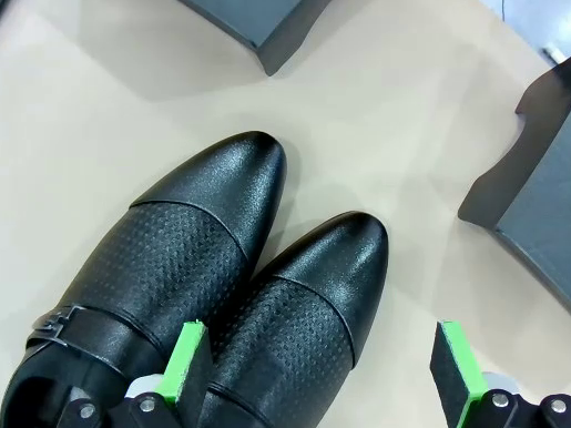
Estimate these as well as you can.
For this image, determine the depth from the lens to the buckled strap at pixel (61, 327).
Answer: 170 millimeters.
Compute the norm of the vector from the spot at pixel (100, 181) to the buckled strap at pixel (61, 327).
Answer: 115 millimeters.
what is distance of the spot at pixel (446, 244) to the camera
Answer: 272 millimeters.
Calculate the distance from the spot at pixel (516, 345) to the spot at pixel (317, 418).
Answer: 173 millimeters.
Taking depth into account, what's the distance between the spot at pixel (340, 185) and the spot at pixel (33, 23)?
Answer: 290 millimeters.
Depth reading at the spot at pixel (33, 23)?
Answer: 266 millimeters.
